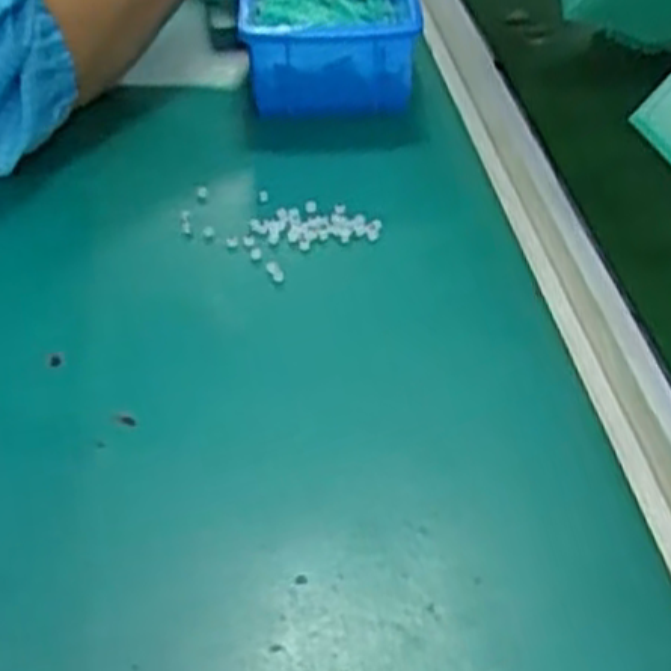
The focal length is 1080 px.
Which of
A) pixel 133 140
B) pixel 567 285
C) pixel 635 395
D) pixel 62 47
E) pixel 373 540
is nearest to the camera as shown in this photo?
pixel 373 540

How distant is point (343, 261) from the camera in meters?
0.523

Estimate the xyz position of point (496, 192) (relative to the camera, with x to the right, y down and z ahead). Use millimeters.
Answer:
(81, -72, 555)

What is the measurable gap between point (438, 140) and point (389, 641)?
323 mm

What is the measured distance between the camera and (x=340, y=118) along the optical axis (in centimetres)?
60.0

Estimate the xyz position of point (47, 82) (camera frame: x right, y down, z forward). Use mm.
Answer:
(-149, -131, 566)

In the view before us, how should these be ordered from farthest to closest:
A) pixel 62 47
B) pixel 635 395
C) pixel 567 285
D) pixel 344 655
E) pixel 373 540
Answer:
pixel 62 47, pixel 567 285, pixel 635 395, pixel 373 540, pixel 344 655

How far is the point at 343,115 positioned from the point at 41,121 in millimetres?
161

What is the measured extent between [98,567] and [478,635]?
134mm

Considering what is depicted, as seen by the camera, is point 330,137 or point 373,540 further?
point 330,137

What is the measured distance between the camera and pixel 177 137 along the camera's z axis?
61.1 cm

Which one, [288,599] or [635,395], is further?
[635,395]

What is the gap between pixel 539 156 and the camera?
0.591m

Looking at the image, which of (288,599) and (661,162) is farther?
(661,162)

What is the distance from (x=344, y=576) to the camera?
0.365m

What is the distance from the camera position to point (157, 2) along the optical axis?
623mm

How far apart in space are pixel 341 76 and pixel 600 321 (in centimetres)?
21.2

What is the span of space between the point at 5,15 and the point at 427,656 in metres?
0.365

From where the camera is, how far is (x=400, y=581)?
36.1cm

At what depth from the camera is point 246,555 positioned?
375 millimetres

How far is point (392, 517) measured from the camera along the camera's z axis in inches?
15.16

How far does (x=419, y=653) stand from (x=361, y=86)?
35.0 centimetres

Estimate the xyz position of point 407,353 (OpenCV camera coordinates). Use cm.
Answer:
(3.1, 0.8, 46.6)
